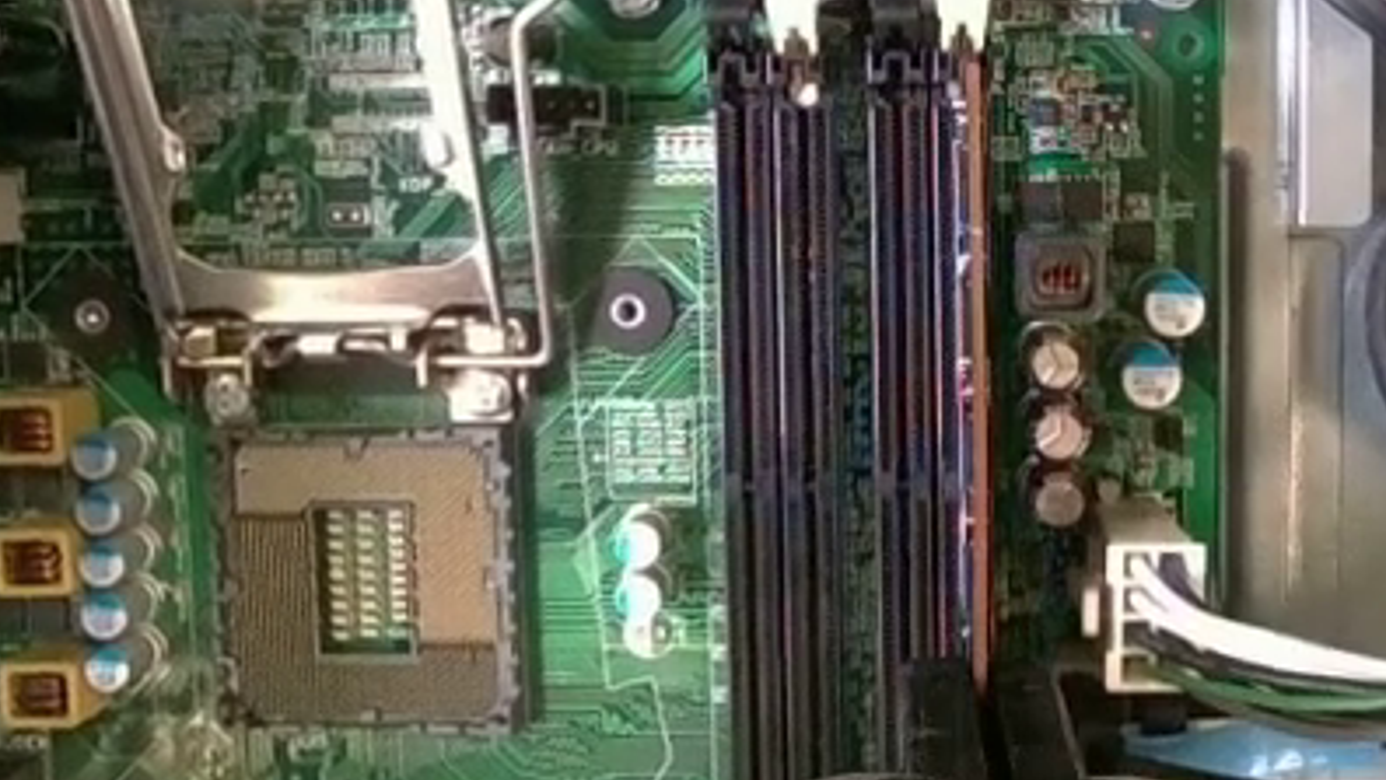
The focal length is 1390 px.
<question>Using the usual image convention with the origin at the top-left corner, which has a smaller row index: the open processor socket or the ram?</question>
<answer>the ram</answer>
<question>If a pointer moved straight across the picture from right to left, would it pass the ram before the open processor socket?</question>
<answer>yes</answer>
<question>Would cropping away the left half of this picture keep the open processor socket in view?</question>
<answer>no</answer>
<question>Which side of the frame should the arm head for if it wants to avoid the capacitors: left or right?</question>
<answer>left</answer>
